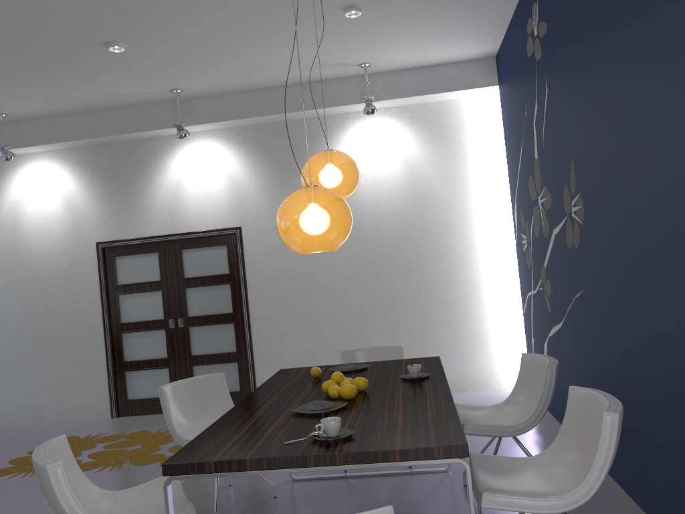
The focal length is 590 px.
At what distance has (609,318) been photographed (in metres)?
3.41

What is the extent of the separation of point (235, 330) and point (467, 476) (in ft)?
16.4

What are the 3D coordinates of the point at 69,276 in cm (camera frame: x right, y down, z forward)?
(-323, 23, 700)

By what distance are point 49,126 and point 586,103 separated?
19.1 feet

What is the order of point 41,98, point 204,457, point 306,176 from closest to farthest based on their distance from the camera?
1. point 204,457
2. point 306,176
3. point 41,98

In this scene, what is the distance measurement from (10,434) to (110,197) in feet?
9.36

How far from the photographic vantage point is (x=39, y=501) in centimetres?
427

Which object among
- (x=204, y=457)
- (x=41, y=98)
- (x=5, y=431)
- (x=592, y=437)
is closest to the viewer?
(x=204, y=457)

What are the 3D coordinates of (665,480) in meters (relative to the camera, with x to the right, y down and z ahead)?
(1.54, 1.06, 2.83)

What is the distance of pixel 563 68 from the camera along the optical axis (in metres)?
3.80

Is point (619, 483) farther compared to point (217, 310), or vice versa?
point (217, 310)

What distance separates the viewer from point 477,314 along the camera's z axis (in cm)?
646

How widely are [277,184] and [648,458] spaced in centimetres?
474

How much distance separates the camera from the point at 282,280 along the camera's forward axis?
6711 millimetres

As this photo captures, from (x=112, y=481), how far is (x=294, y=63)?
404 centimetres

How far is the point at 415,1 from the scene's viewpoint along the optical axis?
468cm

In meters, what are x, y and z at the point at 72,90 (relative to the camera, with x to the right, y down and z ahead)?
(-2.70, -1.66, 5.94)

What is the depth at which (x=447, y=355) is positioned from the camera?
256 inches

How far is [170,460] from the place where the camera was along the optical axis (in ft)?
7.35

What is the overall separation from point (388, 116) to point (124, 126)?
2.96 metres

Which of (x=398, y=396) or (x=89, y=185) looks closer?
(x=398, y=396)

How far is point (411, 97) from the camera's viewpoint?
629 centimetres

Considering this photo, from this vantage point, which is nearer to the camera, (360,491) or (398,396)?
(398,396)
